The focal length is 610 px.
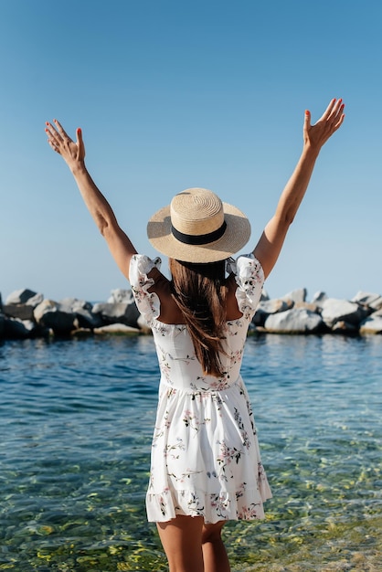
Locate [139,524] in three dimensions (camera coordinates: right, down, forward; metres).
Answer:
(-0.39, 1.80, 4.56)

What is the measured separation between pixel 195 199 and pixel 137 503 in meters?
3.40

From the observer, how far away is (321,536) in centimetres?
430

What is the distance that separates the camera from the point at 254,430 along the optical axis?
8.25 ft

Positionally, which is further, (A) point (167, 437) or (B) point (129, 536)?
(B) point (129, 536)

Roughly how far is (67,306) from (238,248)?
736 inches

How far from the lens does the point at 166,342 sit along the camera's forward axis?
2.39 metres

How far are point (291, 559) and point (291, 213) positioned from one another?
2.57 metres

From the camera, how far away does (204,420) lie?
7.88 feet

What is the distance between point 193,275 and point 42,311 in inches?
704

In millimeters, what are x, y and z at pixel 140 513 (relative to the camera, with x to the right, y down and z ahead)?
(-401, 1794, 4793)

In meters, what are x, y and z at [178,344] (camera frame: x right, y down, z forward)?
(-0.05, 0.23, 2.38)

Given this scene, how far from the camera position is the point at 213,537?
2.56m

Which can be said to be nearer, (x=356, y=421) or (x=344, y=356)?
(x=356, y=421)

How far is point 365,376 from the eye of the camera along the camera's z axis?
39.5 ft

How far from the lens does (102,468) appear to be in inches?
233

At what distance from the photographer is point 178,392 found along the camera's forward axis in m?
2.45

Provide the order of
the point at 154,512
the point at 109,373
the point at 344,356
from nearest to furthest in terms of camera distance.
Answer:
the point at 154,512, the point at 109,373, the point at 344,356

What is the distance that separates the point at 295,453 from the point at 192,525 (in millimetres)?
4242

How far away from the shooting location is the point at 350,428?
757 cm

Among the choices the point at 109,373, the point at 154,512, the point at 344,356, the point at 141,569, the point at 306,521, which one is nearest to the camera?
the point at 154,512

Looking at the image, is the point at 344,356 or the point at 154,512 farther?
the point at 344,356

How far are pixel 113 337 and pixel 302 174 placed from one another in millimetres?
17239
